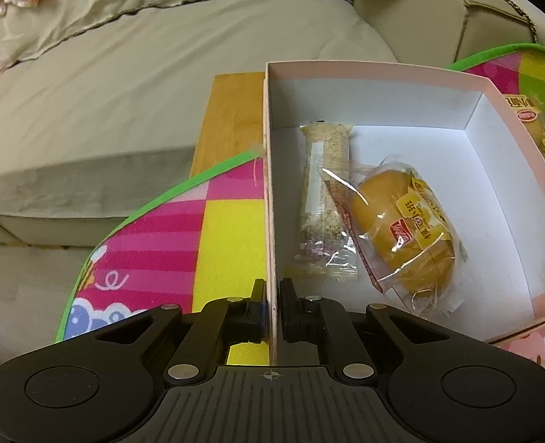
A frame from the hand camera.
Find an olive cover. Give the pixel, then the depth in cm. -> (130, 90), 42.3 centimetres
How far does the camera sit from the wrapped yellow cake at pixel (400, 225) in cm? -> 16.7
Say the depth of the surface at (136, 187). I need it in cm. -> 43.7
Do you have the slim sesame bar in sight? -> Yep
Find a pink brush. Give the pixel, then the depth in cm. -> Not found
